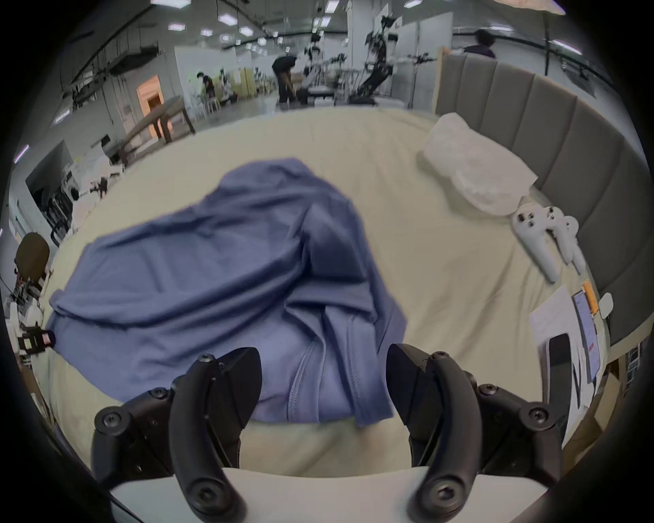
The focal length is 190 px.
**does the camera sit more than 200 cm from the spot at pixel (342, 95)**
Yes

